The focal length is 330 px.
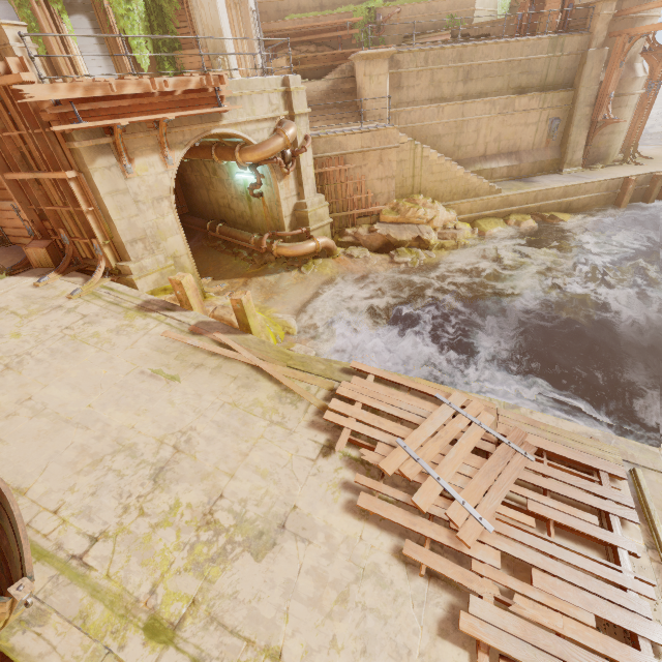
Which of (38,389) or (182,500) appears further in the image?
(38,389)

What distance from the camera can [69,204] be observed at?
337 inches

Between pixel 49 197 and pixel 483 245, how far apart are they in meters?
16.3

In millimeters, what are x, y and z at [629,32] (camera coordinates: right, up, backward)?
(13474, 13474, -14945)

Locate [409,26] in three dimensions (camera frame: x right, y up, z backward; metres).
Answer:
(4.61, 17.99, -19.55)

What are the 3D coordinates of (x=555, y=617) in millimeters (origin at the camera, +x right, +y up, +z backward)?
(2862, -3639, -4211)

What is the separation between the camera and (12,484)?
201 inches

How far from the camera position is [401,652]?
3.99 m

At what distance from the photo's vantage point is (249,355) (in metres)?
7.57

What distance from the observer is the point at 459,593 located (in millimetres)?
4488

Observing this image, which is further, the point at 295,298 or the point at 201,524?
the point at 295,298

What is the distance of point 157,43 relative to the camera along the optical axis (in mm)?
16453

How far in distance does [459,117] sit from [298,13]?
12.3 m

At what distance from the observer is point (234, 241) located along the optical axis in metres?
14.8

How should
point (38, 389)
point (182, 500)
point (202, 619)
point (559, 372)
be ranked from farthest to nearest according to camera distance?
point (559, 372) > point (38, 389) > point (182, 500) > point (202, 619)

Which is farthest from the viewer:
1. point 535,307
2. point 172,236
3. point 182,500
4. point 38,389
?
point 535,307

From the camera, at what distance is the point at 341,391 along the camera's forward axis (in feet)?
22.2

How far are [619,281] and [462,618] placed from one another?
13.0 m

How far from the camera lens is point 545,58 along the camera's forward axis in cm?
1570

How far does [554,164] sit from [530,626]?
21351 millimetres

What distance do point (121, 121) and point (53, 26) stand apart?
1246 centimetres

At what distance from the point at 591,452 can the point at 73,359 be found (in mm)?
10549

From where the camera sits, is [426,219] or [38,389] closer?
[38,389]
